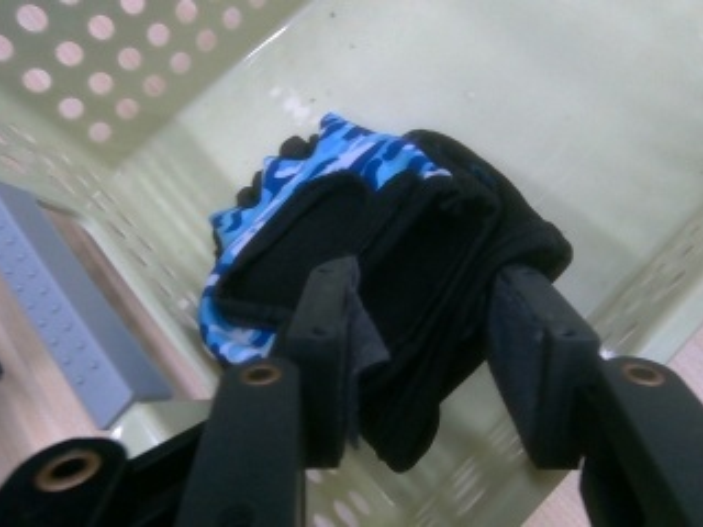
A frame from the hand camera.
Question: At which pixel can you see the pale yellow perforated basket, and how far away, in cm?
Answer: (572,108), 18.5cm

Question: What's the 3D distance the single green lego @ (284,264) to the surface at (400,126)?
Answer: I don't see a single green lego.

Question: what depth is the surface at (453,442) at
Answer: I'd estimate 15.8cm.

